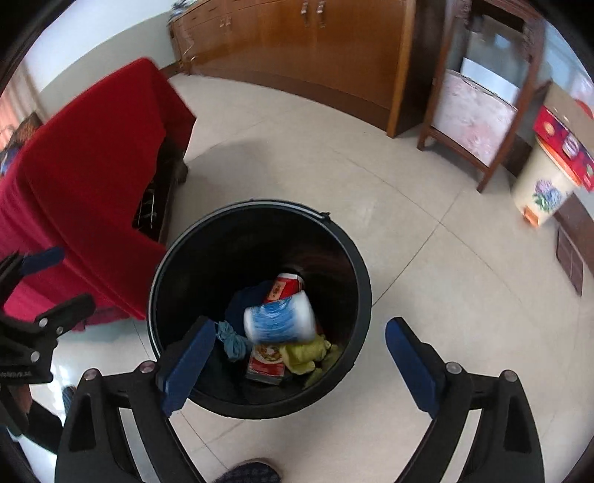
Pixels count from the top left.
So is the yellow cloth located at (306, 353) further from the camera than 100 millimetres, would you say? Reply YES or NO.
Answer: YES
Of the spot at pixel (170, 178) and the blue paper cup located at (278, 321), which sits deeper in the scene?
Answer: The spot at pixel (170, 178) sits farther back.
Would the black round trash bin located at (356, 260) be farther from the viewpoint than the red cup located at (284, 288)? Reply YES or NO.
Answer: NO
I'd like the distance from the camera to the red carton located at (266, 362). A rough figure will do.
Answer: The red carton located at (266, 362) sits about 307 millimetres away.
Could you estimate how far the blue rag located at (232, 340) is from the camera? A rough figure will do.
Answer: About 355 millimetres from the camera.
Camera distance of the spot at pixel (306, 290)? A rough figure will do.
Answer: Depth: 406 millimetres.
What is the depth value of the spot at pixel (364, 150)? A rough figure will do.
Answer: Close to 700 millimetres.
